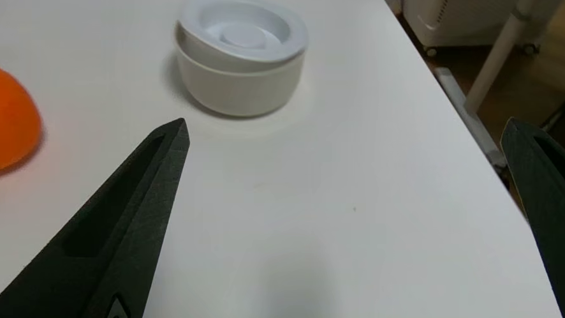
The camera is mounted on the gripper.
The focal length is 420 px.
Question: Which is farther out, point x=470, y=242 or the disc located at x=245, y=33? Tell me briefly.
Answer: The disc located at x=245, y=33 is further.

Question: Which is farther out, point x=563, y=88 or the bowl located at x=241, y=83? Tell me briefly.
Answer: Point x=563, y=88 is further.

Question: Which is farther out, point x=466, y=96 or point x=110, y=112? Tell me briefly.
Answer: Point x=466, y=96 is further.

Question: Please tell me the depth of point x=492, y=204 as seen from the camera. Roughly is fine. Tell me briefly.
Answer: 32 cm, roughly.

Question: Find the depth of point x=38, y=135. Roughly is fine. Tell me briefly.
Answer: Around 31 cm.

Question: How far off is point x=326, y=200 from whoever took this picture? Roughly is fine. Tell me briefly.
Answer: I'd say 31 cm.

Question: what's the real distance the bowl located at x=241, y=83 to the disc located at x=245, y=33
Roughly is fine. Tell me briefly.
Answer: Looks like 6 cm.

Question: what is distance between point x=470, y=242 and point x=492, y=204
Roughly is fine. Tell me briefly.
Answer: It comes to 5 cm.

